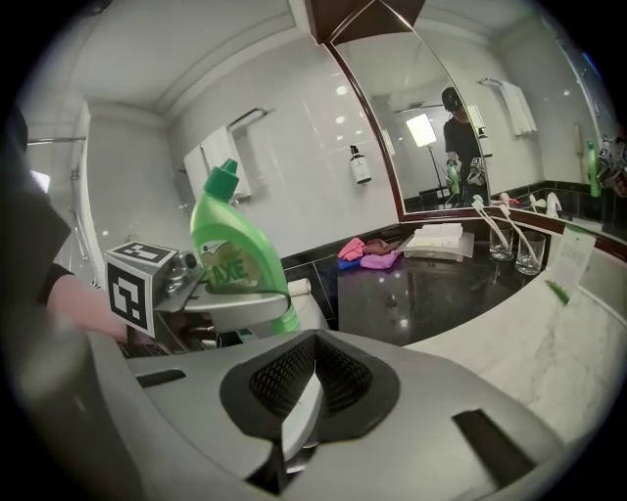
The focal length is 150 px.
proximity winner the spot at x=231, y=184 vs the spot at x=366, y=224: the spot at x=231, y=184
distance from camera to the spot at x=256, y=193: 70.4 cm
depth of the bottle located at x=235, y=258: 11.7 cm
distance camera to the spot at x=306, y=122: 57.2 cm
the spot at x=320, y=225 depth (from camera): 71.7 cm
